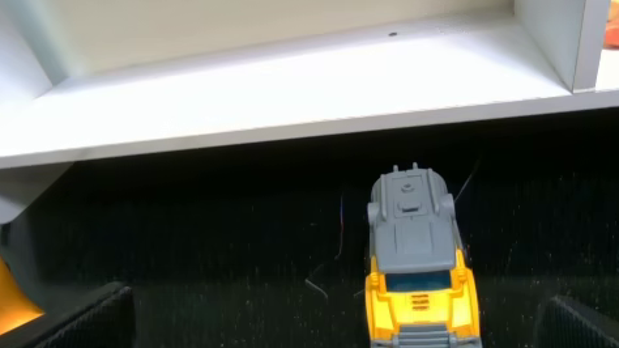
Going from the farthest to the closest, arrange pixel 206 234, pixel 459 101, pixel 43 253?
pixel 43 253
pixel 206 234
pixel 459 101

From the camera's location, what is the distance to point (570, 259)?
267 mm

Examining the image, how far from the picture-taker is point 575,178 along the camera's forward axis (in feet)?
1.075

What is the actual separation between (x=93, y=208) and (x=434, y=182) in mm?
367

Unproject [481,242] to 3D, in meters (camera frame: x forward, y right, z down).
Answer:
(0.296, 0.122, 0.049)

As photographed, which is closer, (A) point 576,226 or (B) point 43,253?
(A) point 576,226

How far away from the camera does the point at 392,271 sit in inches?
8.21

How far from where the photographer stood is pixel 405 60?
1.169ft

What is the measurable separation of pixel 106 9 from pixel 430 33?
1.197 ft

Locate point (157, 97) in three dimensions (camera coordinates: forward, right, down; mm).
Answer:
(415, -148, -74)

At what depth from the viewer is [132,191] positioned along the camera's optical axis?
0.459 m

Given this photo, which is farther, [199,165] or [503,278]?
[199,165]

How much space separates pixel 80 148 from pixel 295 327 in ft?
0.766

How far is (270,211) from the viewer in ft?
1.234

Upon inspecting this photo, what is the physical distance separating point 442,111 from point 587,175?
14.6 cm

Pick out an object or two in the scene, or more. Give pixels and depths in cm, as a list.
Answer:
- yellow truck (422, 283): 20.9 cm

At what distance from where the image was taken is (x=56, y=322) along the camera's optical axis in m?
0.078

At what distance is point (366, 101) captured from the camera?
309 millimetres
